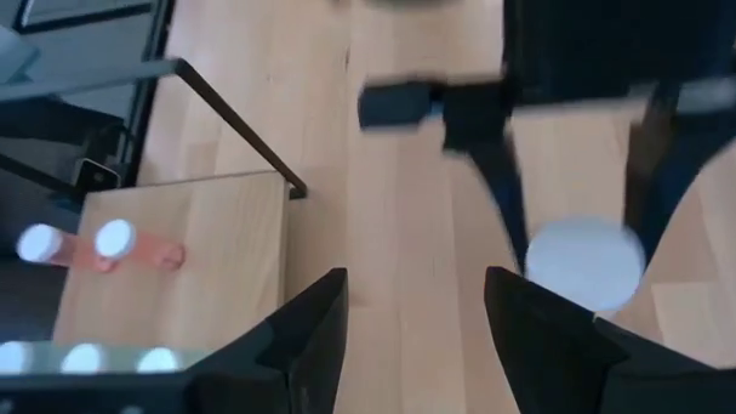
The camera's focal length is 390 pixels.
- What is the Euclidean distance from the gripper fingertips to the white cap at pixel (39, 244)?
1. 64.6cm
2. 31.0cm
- 2.
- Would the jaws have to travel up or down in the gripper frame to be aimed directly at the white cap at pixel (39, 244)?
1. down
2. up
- 1.
